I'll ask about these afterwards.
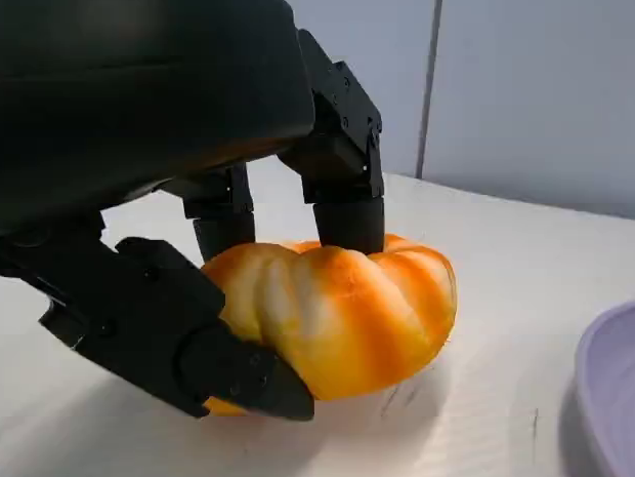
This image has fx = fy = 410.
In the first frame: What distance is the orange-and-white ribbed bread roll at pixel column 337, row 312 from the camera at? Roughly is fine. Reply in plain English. I'd estimate 113 mm.
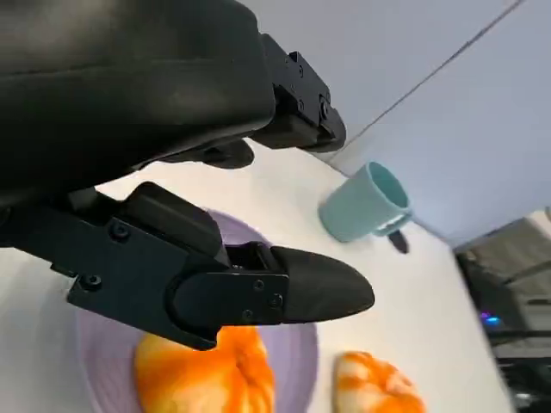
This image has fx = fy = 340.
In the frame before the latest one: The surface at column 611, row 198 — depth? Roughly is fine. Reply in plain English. Around 381 mm.
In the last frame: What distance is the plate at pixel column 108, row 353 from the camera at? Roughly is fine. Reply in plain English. The camera is 216 mm from the plate at pixel column 108, row 353.
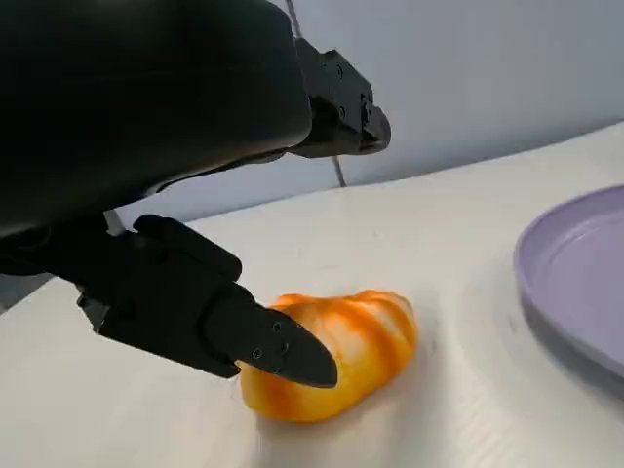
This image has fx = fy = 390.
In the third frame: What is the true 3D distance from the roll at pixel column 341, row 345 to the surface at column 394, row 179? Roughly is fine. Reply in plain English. Somewhere around 366 mm.
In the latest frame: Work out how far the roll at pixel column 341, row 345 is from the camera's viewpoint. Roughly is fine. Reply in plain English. I'd estimate 193 mm.
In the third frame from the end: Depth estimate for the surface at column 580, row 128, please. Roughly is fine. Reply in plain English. Estimated at 371 mm.
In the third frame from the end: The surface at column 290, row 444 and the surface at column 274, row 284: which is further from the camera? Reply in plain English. The surface at column 290, row 444 is farther.
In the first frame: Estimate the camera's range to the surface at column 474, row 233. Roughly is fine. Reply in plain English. Estimated at 332 mm.
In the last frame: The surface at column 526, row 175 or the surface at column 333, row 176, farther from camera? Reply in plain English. The surface at column 333, row 176 is further.
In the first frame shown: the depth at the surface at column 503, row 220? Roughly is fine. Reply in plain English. 360 mm or so.
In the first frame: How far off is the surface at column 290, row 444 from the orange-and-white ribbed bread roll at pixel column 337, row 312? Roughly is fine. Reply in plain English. They're about 60 mm apart.
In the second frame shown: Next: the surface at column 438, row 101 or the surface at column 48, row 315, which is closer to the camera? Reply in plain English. Looks like the surface at column 48, row 315.
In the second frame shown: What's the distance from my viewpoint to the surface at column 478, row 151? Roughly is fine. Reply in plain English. The camera is 531 mm from the surface at column 478, row 151.
